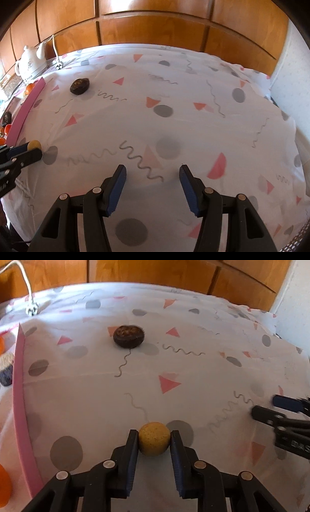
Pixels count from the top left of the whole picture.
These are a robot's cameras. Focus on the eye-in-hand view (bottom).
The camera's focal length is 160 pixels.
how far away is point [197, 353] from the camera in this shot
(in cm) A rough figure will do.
24
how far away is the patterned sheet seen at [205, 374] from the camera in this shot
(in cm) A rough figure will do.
21
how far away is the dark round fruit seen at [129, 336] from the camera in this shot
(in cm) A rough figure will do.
20
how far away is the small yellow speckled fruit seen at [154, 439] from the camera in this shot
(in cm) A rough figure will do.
10
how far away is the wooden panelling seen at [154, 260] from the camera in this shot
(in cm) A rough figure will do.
33
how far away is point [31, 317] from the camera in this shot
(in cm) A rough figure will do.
21
